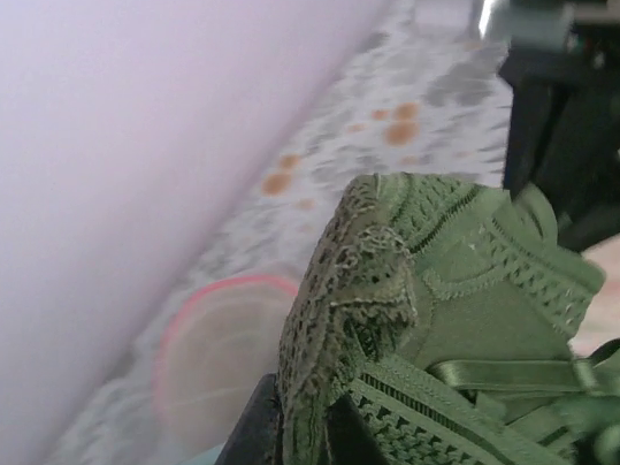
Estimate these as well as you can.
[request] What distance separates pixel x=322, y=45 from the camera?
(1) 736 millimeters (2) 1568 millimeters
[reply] (1) 736 millimeters
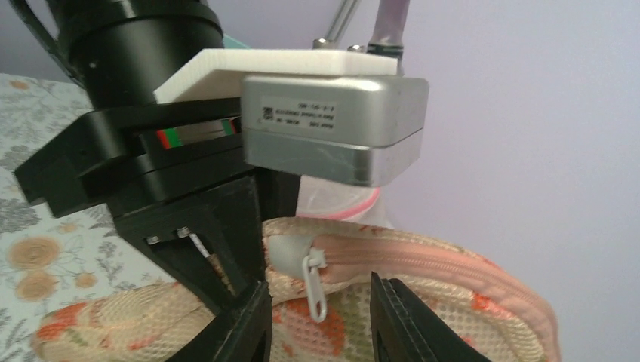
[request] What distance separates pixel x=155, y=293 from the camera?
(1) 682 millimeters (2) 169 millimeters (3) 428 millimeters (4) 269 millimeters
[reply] (2) 169 millimeters
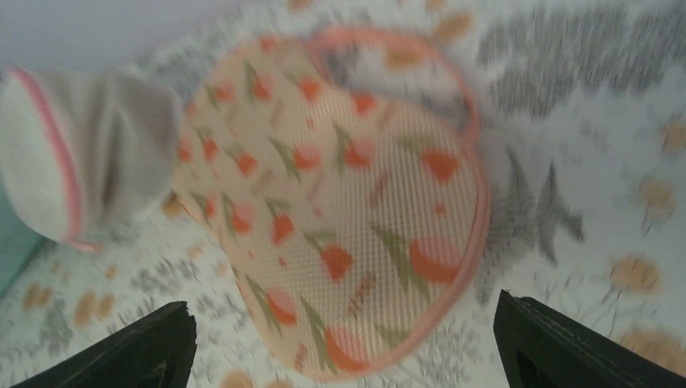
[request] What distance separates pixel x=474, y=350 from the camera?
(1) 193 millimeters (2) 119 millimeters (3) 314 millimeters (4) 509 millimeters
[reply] (1) 193 millimeters
